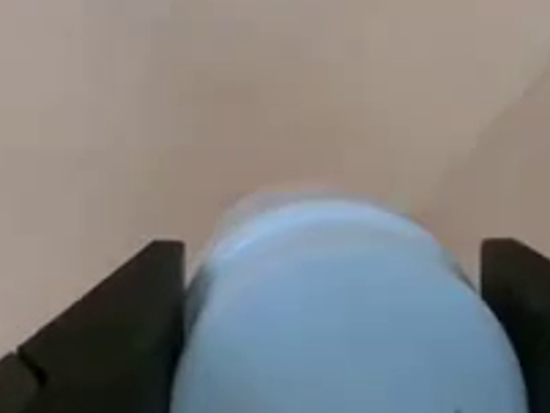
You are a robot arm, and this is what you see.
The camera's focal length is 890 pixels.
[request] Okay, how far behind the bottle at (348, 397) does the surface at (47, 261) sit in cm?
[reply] 8.2 centimeters
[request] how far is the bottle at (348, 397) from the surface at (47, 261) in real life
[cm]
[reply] 9.8 centimeters
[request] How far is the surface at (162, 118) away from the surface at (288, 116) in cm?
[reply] 2.5 centimeters
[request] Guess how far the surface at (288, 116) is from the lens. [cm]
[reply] 17.6 centimeters
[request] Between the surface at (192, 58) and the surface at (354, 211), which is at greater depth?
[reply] the surface at (192, 58)
